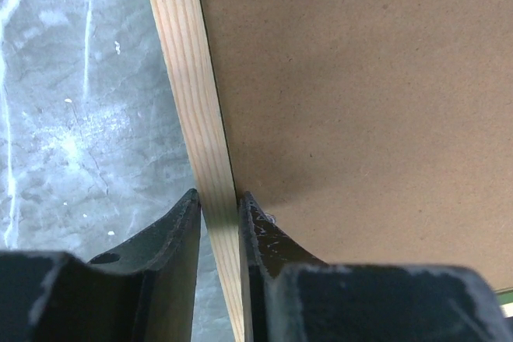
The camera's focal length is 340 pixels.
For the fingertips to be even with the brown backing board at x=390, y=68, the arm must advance 3.3 centimetres.
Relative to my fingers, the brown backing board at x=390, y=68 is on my right.
